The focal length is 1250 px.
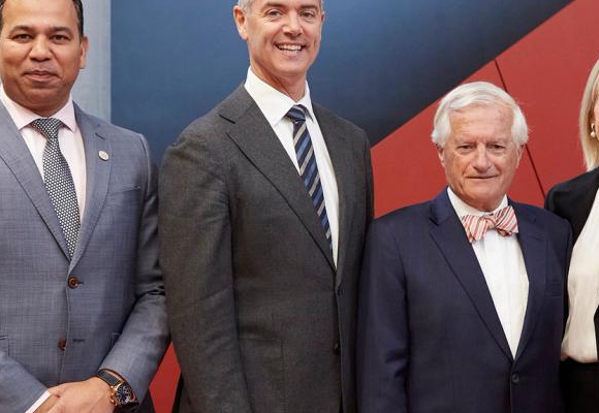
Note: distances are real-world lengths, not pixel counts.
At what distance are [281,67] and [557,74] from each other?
202 cm

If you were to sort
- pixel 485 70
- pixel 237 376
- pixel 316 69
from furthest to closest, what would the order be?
pixel 316 69 → pixel 485 70 → pixel 237 376

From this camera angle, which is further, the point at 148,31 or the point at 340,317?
the point at 148,31

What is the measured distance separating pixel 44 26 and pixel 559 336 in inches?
44.3

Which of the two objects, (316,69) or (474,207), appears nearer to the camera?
(474,207)

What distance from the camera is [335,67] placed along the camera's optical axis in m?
4.96

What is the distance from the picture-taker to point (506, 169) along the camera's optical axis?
2.41m

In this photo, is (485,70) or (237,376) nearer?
(237,376)

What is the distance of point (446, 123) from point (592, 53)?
2.02 meters

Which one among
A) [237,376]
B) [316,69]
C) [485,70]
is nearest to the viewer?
[237,376]

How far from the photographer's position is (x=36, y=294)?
2.28 m

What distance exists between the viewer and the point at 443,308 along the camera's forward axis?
235 centimetres

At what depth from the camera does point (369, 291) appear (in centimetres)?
239

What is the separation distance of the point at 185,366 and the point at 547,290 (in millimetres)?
706

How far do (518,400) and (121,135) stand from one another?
92 cm

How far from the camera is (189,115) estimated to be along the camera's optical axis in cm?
468

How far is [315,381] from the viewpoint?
2.35m

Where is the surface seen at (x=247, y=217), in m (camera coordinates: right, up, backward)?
(-0.10, -0.02, -2.35)

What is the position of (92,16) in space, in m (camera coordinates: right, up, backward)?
(-0.65, 0.60, -4.05)

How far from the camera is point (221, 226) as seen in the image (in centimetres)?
231

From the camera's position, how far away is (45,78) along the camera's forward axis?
2327 mm

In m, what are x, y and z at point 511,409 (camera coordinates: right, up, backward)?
(0.40, -0.39, -2.34)

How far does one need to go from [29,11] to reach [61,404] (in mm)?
706
